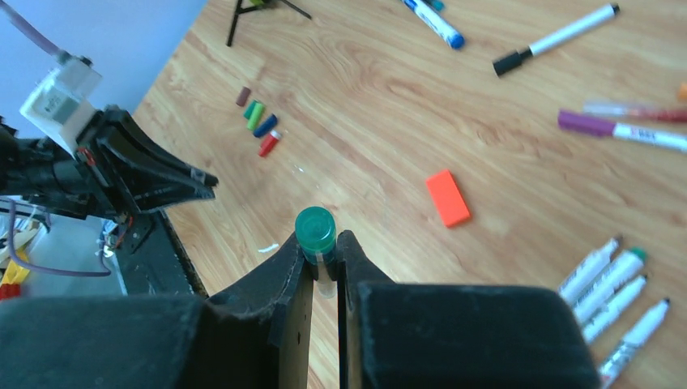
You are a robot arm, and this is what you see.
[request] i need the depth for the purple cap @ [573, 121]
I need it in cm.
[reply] 28.4 centimeters
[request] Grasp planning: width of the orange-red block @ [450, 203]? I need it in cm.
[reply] 2.4 centimeters
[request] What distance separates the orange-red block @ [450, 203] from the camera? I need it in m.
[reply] 0.315 meters
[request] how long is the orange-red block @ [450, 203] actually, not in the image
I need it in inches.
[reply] 2.0 inches
